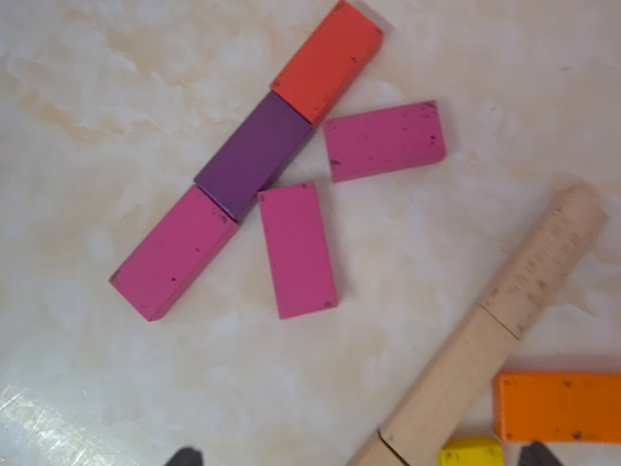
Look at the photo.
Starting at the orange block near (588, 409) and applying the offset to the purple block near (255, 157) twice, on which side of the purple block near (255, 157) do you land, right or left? left
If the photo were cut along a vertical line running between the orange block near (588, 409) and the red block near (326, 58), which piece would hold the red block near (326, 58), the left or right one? left
